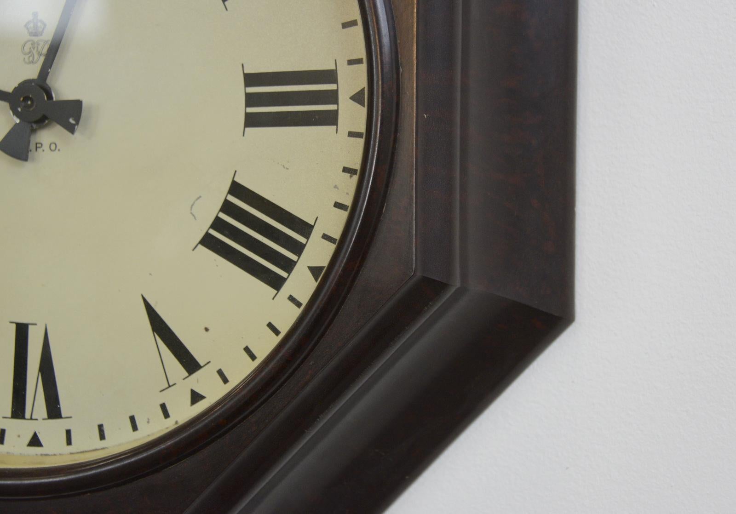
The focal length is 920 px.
Estimate the real-world distance between the roman numeral marker at pixel [257, 236] and pixel [716, 191]. Report lengths in centimetres.
Answer:
My estimate is 18.4 centimeters.
depth of pixel [151, 234]
Report lengths in centimetres.
Answer:
Around 39.4 centimeters.
How far does the camera sit from the clock hand center hub in centimetres?
Answer:
The clock hand center hub sits about 40.3 centimeters away.
The roman numeral marker at pixel [257, 236] is how far from the camera in centimetres?
Answer:
Approximately 38.0 centimeters.
Depth estimate for pixel [255, 140], please. Report lengths in centimetres.
Answer:
Roughly 37.9 centimeters.
I'd like to know the distance between the clock hand center hub at pixel [31, 102] and pixel [151, 234]. Report lengths in centimetres.
Answer:
Just about 8.0 centimeters.
how far away is pixel [716, 191] from the camera in this shot
Report lengths in centimetres.
Answer:
I'd estimate 35.4 centimeters.
